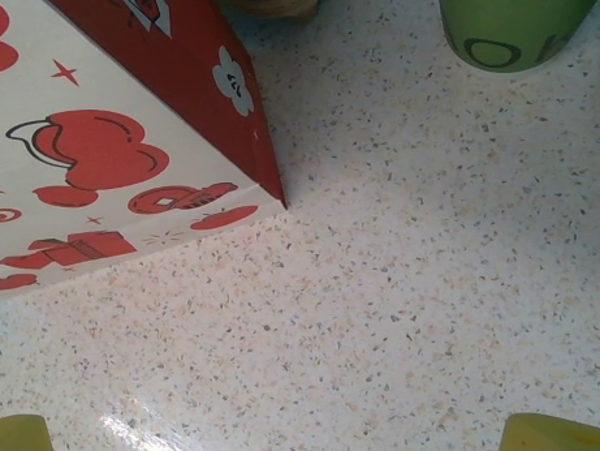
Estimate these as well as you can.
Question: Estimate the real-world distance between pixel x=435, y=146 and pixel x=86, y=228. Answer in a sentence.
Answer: Taking depth into account, pixel x=435, y=146 and pixel x=86, y=228 are 190 mm apart.

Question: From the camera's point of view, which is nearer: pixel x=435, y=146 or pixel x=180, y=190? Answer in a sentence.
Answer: Depth-wise, of pixel x=435, y=146 and pixel x=180, y=190, the nearer is pixel x=180, y=190.

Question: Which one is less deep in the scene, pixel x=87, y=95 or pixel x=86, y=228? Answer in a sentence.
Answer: Comparing pixel x=87, y=95 with pixel x=86, y=228, the nearer to the camera is pixel x=87, y=95.

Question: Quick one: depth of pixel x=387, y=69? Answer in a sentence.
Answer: Measured from the camera, pixel x=387, y=69 is 306 mm away.

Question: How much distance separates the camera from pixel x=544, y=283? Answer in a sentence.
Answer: From the viewpoint of this photo, pixel x=544, y=283 is 259 mm away.

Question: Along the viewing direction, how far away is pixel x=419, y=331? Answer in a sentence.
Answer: From the lens, pixel x=419, y=331 is about 268 mm away.

